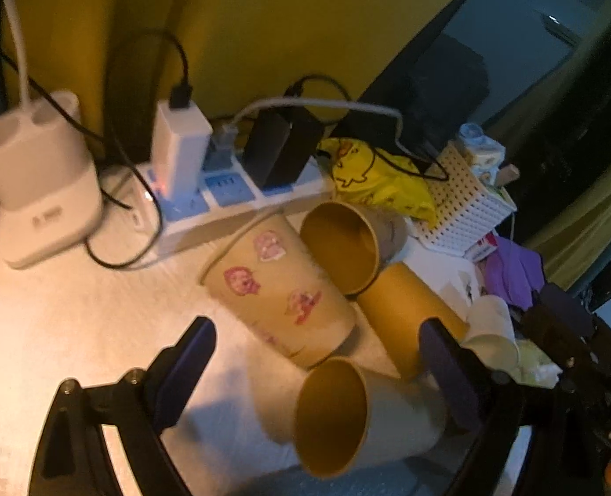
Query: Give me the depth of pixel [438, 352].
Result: 0.09 m
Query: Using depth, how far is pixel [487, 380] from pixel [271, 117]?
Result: 0.21 m
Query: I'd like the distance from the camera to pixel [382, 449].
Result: 0.11 m
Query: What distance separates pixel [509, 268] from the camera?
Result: 0.35 m
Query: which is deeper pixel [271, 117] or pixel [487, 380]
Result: pixel [271, 117]
